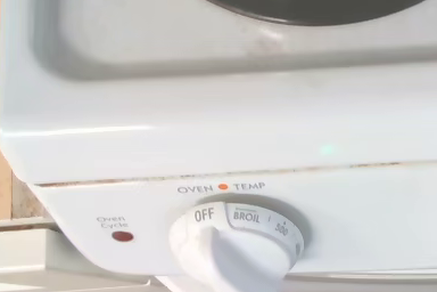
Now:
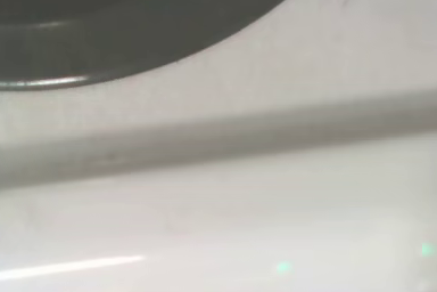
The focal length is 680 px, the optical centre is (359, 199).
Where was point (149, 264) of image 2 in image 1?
[370, 114]
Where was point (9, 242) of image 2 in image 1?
[300, 96]
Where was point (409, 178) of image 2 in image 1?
out of view
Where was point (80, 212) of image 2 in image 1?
[338, 83]
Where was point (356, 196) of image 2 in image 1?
out of view
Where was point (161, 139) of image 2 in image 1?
[374, 55]
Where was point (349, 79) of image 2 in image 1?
out of view
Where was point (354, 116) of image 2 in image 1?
out of view
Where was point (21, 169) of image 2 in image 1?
[298, 65]
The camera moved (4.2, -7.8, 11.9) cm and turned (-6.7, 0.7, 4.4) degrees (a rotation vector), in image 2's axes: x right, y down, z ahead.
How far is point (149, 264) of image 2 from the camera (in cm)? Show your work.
Same point in image 1: (370, 114)
Lens distortion: small
Without the rotation = (370, 114) rotated by (6.7, -0.7, -4.4) degrees = (352, 31)
Parallax in y = 31 - 264 = -233 px
Pixels from centre = 31 - 199 = -168 px
Depth = (focal length * move down - pixels from centre * move ahead) / parallax = (680 * (-7.8) - (-168) * 11.9) / (-233) = (-5304 - (-1999.2)) / (-233) = -3304.8 / (-233) = 14.2 cm
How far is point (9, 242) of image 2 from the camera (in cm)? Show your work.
Same point in image 1: (300, 96)
Lens distortion: too large to triangulate
Depth ~ 14.3 cm
